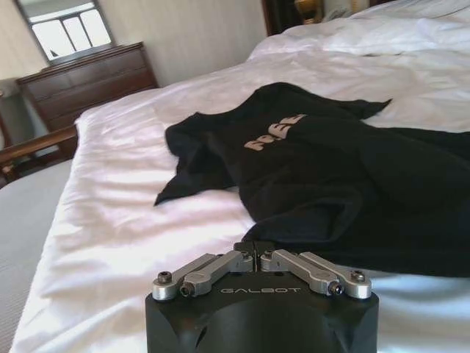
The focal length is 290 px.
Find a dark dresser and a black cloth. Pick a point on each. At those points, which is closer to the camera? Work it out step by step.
Dark dresser: pixel (67, 88), depth ≈ 268.7 cm
Black cloth: pixel (299, 150), depth ≈ 50.2 cm
Depths: 50.2 < 268.7
Closer: black cloth
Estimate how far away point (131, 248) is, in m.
0.396
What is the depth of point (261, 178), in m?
0.410
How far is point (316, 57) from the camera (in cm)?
117.6
